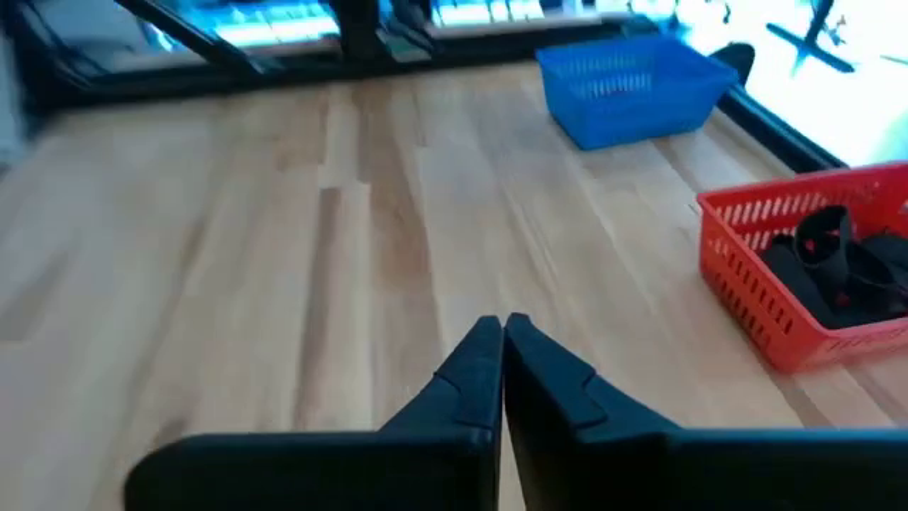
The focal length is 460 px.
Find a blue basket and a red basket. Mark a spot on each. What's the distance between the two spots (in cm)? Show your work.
Blue basket: pixel (629, 73), depth ~ 49.0 cm
Red basket: pixel (755, 212), depth ~ 29.7 cm
Gap in the image plane ~ 16.7 cm
Depth gap = 49.0 - 29.7 = 19.3 cm
Distance = sqrt(gap in the image plane**2 + depth gap**2) = sqrt(16.7**2 + 19.3**2) = 25.5 cm
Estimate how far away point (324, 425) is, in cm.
24.7
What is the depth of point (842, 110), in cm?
214.3
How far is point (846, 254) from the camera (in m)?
0.27
